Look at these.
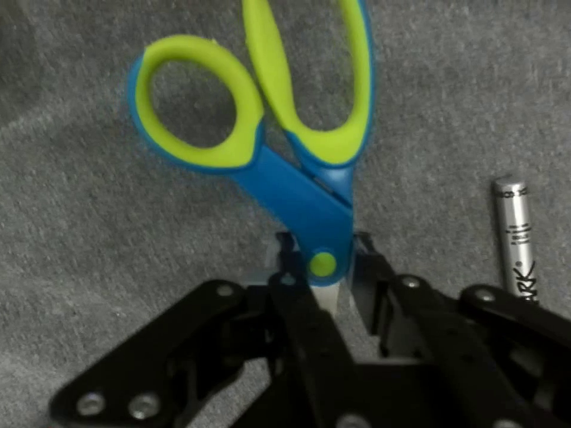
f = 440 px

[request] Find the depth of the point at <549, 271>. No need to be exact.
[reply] Approximately 26 centimeters.
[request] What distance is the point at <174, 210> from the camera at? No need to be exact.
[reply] Approximately 22 centimeters.
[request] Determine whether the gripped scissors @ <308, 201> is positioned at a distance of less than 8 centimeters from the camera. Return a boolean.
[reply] False
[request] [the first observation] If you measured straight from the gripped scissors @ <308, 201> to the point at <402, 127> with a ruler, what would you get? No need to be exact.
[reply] Approximately 10 centimeters.
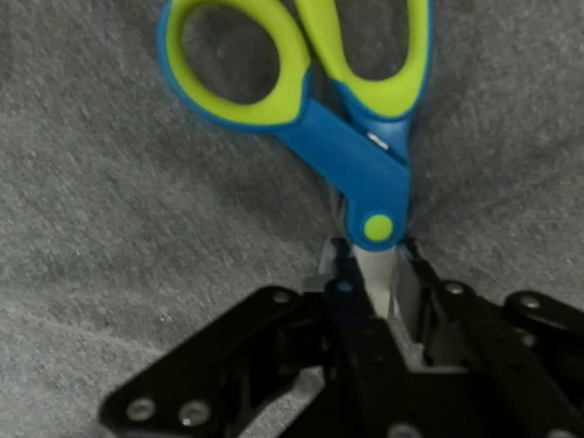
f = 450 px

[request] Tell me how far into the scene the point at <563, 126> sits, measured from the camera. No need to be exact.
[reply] Approximately 16 centimeters.
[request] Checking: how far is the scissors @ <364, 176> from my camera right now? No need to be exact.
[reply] Approximately 15 centimeters.
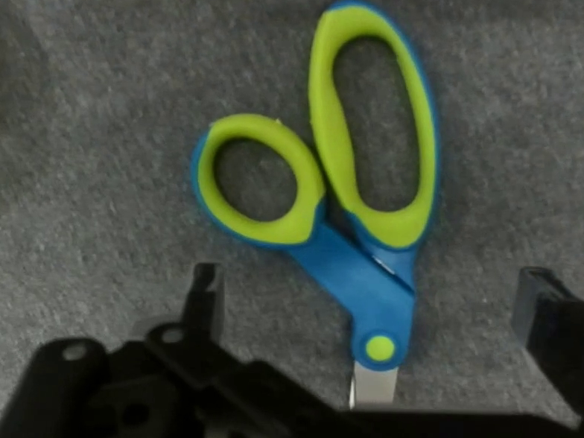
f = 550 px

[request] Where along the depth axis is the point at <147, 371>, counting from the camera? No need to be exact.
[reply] Approximately 11 centimeters.
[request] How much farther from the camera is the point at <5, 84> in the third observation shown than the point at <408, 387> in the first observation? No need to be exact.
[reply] 10 centimeters.
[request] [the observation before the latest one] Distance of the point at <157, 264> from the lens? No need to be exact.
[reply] Approximately 20 centimeters.
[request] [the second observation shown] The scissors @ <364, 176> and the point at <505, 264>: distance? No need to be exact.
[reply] Approximately 9 centimeters.
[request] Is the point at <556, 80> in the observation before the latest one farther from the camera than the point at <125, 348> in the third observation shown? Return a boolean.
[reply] True
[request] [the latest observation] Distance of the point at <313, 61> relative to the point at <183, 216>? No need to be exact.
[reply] Approximately 7 centimeters.
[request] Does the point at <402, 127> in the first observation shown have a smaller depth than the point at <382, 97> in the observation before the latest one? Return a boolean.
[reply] False
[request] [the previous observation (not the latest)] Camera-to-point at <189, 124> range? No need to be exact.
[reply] Approximately 17 centimeters.
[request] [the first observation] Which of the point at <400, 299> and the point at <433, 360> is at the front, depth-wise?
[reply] The point at <433, 360>.
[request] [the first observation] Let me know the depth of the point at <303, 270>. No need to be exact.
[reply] Approximately 14 centimeters.
